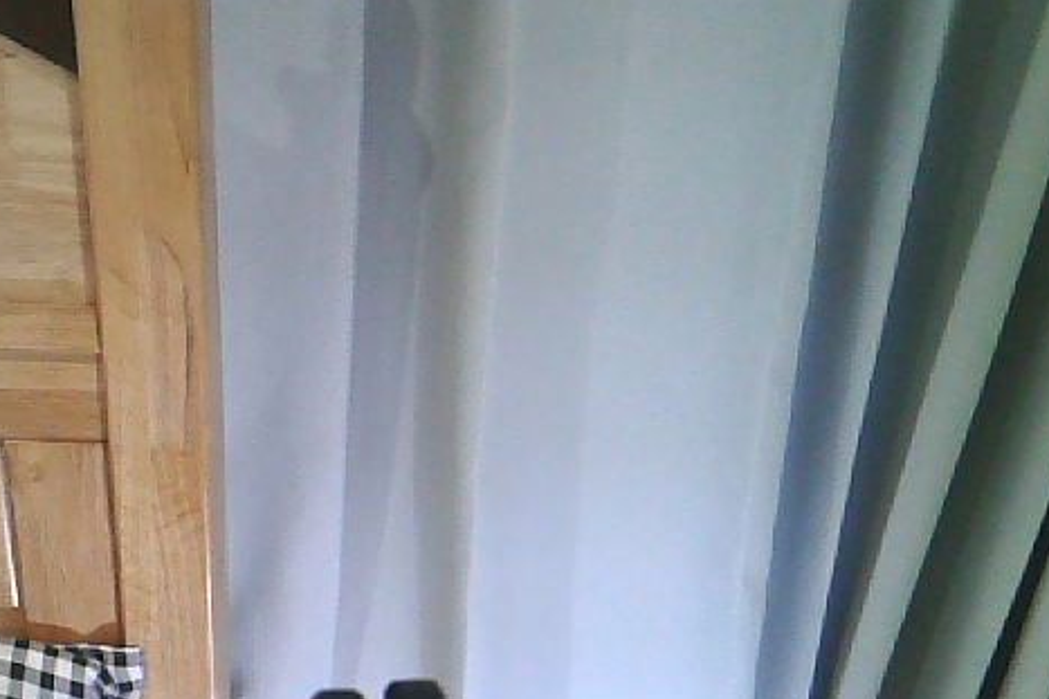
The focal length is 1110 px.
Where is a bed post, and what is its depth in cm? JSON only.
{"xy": [138, 39], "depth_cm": 58.8}
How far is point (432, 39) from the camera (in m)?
0.706
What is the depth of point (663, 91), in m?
0.708
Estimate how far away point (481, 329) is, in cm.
70.8
